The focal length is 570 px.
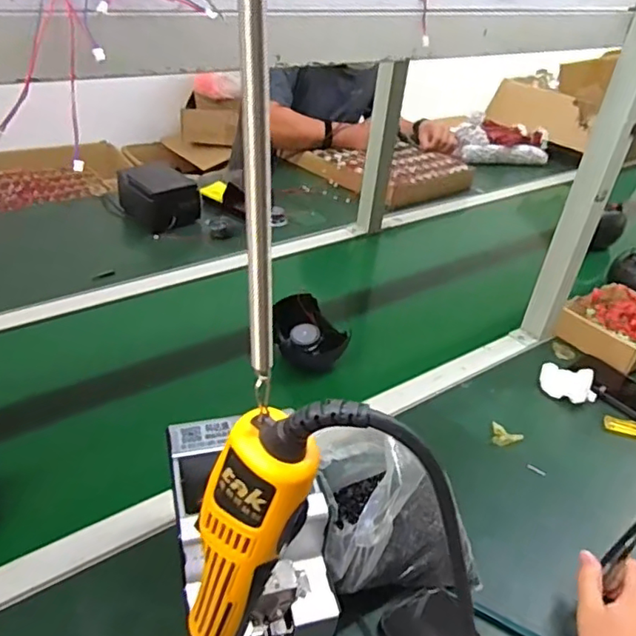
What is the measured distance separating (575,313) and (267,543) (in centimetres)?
82.8

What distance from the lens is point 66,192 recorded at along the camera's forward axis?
161.0 centimetres

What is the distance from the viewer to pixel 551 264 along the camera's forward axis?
88.6 centimetres

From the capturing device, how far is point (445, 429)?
0.753m

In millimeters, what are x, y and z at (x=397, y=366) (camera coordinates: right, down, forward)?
(181, 111, 1309)

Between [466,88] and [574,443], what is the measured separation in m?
1.770

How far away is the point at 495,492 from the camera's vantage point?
71.0 cm

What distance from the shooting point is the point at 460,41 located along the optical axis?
0.564 meters

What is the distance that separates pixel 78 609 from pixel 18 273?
2.641ft

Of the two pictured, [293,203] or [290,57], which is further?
[293,203]

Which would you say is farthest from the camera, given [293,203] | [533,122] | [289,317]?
[533,122]

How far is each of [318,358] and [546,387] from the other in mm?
340

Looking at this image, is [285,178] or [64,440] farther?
[285,178]

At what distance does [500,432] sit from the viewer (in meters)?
0.754

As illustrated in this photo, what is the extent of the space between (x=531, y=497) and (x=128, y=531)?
47.4 cm

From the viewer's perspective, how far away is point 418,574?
55.4 centimetres

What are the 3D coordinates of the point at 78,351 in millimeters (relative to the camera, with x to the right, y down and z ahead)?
(-428, 60, 1012)

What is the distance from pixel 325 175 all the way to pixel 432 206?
28.4cm

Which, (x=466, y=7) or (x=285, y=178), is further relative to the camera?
(x=285, y=178)

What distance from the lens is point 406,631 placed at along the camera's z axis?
5.127 feet

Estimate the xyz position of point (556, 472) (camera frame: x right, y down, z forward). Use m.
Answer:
(0.300, 0.195, 0.718)

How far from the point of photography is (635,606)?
519 millimetres

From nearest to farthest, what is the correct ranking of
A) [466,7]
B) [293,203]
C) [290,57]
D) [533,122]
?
1. [290,57]
2. [466,7]
3. [293,203]
4. [533,122]
